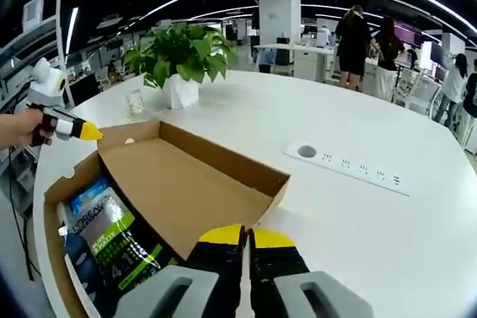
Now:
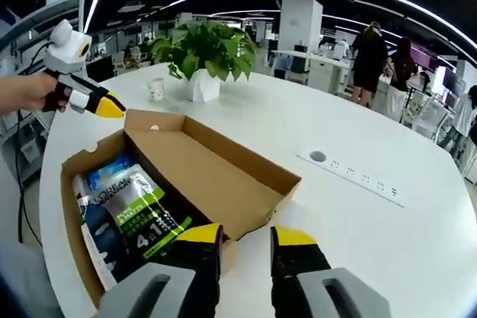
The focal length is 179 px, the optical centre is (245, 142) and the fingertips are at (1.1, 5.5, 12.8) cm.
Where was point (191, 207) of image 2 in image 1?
[156, 234]
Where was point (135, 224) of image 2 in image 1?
[108, 253]
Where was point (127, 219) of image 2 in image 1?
[101, 249]
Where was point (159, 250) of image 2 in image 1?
[132, 281]
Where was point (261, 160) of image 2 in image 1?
[246, 161]
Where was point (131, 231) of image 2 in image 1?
[106, 261]
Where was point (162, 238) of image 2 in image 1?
[134, 267]
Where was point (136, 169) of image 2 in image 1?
[109, 193]
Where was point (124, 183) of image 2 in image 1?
[98, 209]
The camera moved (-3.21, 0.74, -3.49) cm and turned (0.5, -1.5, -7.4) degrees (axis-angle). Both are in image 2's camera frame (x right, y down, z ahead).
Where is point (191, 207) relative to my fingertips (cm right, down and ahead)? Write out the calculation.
Match in image 1: (156, 234)
Lens distortion: too large to triangulate
Depth ≈ 17.5 cm
Right of the camera ≈ -5.7 cm
Down from the camera ≈ 6.8 cm
Offset = (right, down, depth) − fingertips = (-5.7, 6.8, 17.5) − (1.1, 5.5, 12.8) = (-6.8, 1.3, 4.7) cm
Would closing now pinch that exact spot? no
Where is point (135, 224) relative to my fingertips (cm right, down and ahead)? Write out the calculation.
Match in image 1: (108, 253)
Lens distortion: too large to triangulate
Depth ≈ 15.8 cm
Right of the camera ≈ -12.5 cm
Down from the camera ≈ 9.2 cm
Offset = (right, down, depth) − fingertips = (-12.5, 9.2, 15.8) − (1.1, 5.5, 12.8) = (-13.6, 3.7, 3.0) cm
Would closing now pinch that exact spot? no
